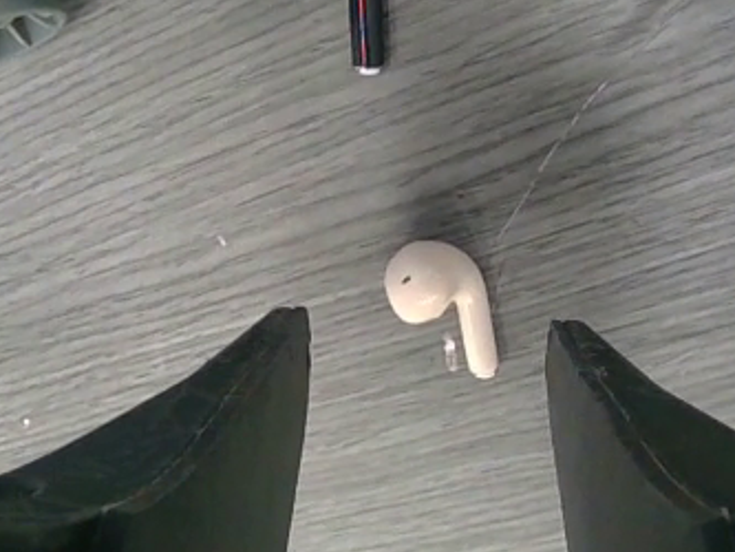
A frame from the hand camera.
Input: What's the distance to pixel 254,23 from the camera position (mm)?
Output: 171
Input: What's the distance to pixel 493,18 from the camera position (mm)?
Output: 157
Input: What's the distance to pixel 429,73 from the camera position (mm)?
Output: 164
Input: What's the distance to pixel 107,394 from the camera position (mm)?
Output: 212
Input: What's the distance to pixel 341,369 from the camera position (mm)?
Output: 191
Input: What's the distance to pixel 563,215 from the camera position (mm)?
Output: 165
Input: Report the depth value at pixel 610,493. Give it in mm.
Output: 97
